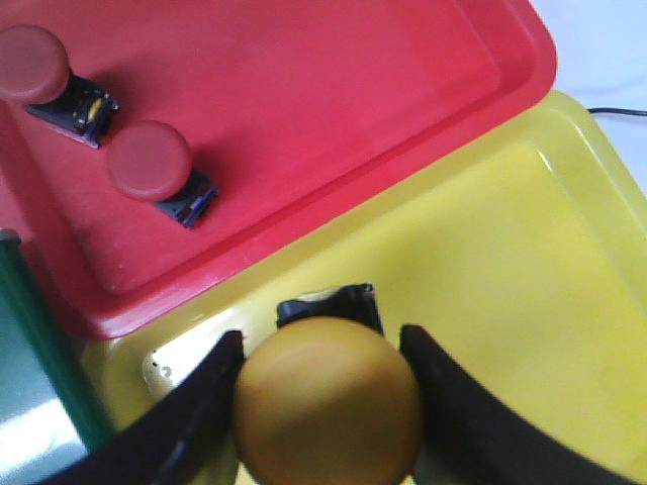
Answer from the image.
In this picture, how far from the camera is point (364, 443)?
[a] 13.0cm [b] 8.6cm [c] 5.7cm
b
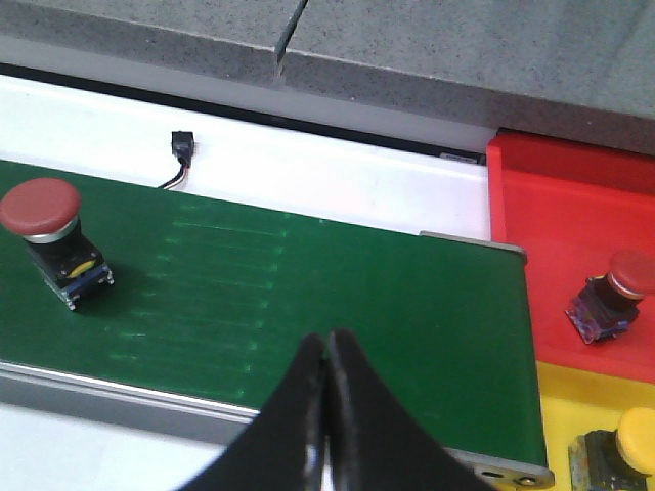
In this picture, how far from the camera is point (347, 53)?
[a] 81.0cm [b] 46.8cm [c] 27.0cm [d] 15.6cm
b
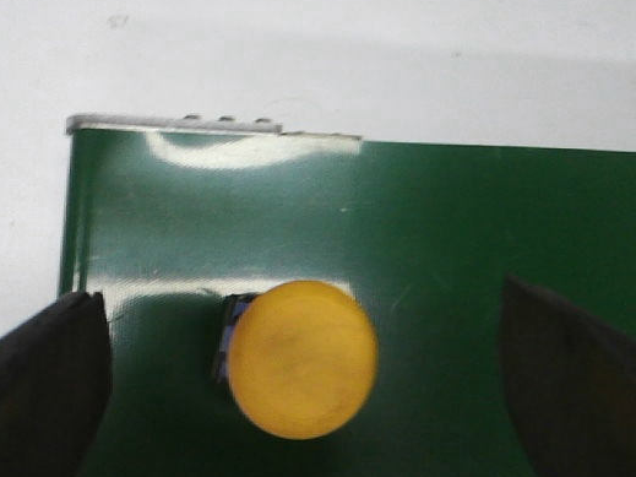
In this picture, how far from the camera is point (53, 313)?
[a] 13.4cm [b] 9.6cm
b
